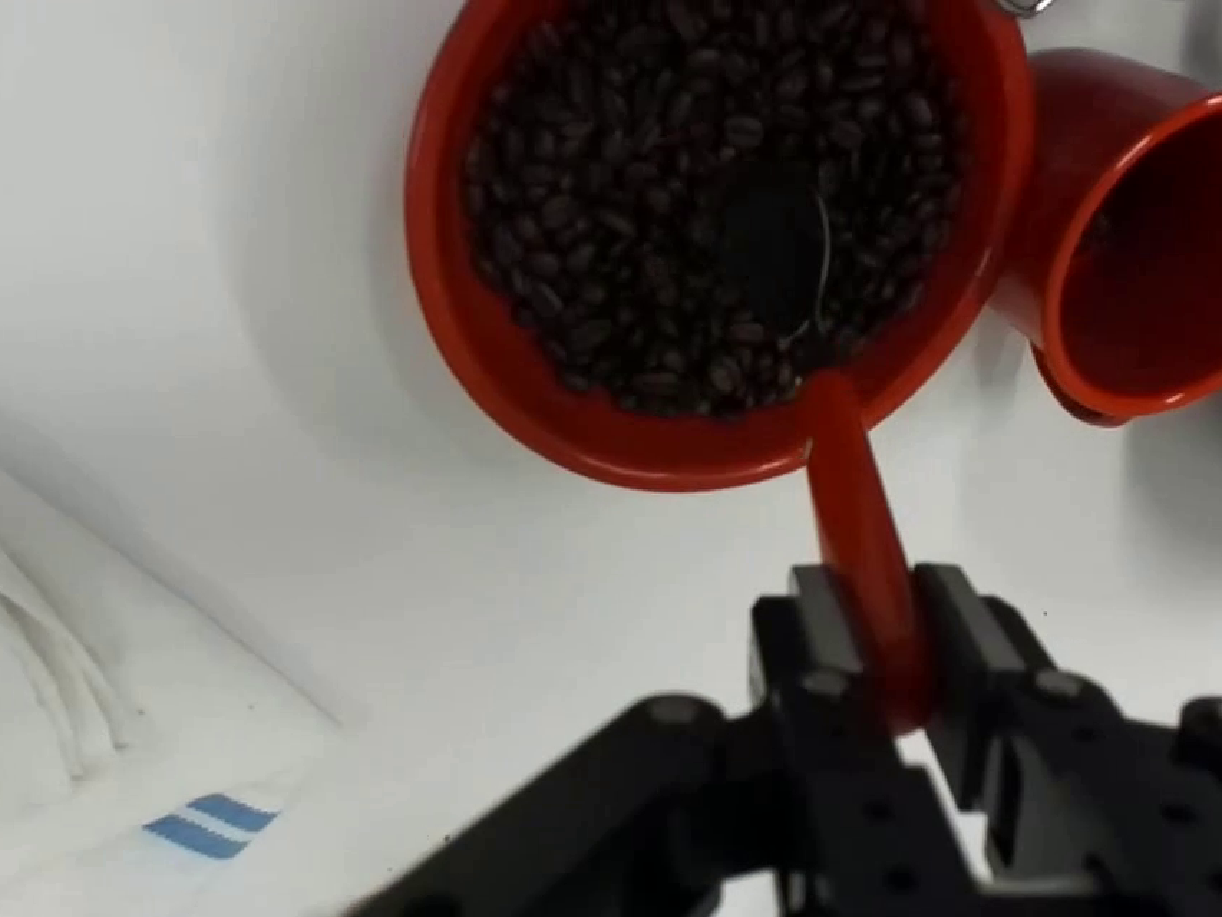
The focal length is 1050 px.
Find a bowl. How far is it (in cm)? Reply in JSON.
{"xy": [432, 237], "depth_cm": 25.1}
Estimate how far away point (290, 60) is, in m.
0.26
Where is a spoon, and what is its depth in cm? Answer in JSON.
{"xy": [851, 480], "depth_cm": 17.8}
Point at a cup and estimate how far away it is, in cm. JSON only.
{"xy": [1198, 259], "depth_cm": 31.6}
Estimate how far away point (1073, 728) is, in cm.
11.8
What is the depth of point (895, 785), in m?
0.10
